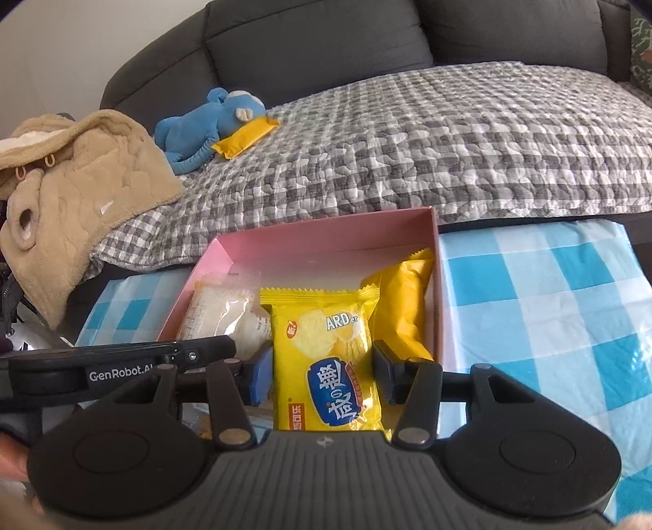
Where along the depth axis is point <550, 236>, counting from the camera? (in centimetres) around 24.6 centimetres
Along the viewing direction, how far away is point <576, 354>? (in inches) around 6.5 inches
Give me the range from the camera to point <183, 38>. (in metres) around 0.649 metres
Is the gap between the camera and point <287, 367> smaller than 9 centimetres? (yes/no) no
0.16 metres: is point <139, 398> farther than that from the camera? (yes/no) no
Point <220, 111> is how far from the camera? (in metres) around 0.568 metres
